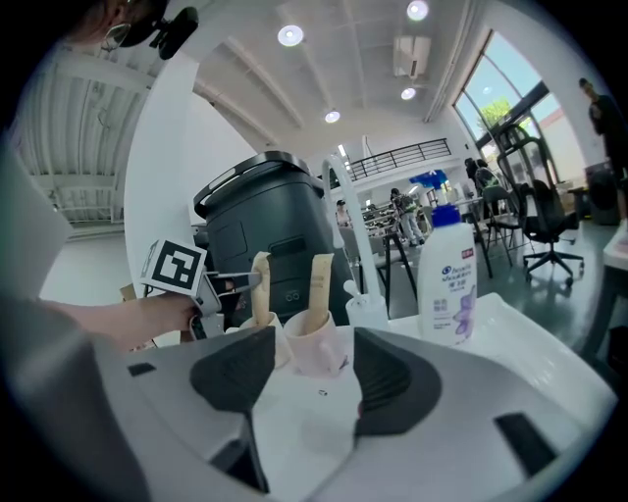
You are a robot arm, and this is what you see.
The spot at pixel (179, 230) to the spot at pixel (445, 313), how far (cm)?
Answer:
~75.9 centimetres
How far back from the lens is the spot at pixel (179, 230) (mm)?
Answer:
Somewhere near 438 millimetres.
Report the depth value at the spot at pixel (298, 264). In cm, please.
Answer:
Maybe 47.1 centimetres.
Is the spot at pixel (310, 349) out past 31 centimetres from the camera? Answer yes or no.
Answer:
No
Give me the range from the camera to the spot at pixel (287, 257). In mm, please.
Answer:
472 millimetres from the camera.
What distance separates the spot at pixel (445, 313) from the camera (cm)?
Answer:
About 14.6 centimetres.
